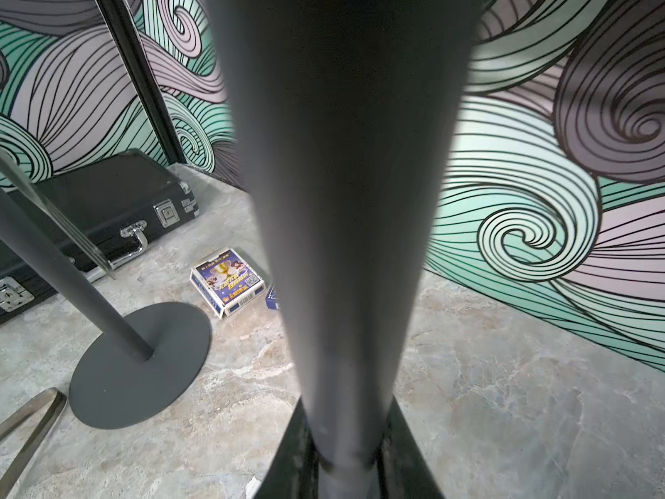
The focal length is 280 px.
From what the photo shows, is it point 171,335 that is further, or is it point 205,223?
point 205,223

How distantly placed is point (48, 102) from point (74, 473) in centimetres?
55.3

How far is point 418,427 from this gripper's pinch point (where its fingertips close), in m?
0.242

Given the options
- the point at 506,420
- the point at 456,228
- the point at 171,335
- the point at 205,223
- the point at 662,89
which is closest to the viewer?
the point at 662,89

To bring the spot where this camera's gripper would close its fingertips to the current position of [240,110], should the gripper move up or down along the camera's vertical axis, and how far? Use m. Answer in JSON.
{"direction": "up", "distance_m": 0.065}

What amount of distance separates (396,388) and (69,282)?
325 mm

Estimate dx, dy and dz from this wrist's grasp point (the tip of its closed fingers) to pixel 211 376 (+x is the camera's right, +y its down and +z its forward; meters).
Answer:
(-0.143, 0.085, 0.232)

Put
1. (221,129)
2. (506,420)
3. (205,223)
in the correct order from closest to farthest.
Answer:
(506,420)
(205,223)
(221,129)

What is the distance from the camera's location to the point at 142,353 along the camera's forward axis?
13.03 inches

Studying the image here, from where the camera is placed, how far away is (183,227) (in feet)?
1.677

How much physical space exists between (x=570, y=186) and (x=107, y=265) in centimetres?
59.8

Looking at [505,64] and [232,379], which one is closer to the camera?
[505,64]

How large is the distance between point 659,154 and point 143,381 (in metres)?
0.554

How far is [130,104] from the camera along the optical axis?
60.1 centimetres

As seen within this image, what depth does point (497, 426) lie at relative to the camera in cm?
28.5

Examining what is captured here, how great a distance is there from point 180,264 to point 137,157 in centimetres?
25.6

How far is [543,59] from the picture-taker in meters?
0.249

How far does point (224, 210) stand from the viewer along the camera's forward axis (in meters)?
0.543

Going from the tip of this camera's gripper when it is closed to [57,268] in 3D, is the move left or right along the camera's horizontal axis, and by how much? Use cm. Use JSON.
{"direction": "left", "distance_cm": 22.4}

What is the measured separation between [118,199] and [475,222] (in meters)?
0.541

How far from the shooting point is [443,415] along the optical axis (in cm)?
29.4

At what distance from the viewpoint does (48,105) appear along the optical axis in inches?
20.00

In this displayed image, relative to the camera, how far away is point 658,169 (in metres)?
0.241

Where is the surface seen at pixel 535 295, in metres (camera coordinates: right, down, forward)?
(0.276, 0.057, 0.367)

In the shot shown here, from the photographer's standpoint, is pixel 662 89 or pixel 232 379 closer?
pixel 662 89

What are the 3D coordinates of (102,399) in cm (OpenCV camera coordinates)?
(-24.5, 14.9, 31.1)

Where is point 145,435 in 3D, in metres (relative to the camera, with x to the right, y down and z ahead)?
(-0.186, 0.172, 0.289)
